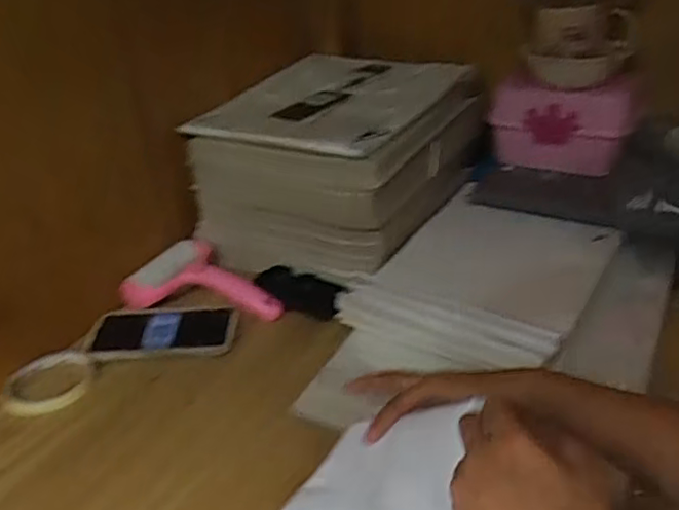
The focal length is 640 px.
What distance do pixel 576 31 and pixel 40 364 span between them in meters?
0.726

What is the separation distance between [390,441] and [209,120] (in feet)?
1.584

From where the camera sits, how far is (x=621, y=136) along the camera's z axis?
783mm

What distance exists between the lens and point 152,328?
0.730 m

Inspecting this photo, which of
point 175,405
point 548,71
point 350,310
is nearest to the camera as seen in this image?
point 175,405

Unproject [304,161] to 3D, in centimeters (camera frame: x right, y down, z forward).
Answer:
(-3.9, -10.3, 71.3)

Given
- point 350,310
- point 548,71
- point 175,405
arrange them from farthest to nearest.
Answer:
point 548,71 > point 350,310 > point 175,405

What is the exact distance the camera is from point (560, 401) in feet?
1.589

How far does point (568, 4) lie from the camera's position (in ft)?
2.769

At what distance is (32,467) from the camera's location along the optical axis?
56.5cm

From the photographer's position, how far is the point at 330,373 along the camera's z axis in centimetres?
61.6

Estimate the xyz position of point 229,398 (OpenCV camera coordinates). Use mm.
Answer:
(-109, 142, 633)

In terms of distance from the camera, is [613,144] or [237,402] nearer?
[237,402]

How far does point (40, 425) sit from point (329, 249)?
35.4 cm

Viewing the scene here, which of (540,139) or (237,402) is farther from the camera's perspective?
(540,139)

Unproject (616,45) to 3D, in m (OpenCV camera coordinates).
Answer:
(0.353, -0.266, 0.833)

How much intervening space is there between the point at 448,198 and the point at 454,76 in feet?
0.541

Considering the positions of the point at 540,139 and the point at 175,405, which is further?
the point at 540,139

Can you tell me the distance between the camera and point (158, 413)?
61.5 centimetres

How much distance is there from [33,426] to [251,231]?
32.4 cm

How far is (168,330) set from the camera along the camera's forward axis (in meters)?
0.715

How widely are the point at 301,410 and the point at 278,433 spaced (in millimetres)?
29

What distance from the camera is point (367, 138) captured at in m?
0.696
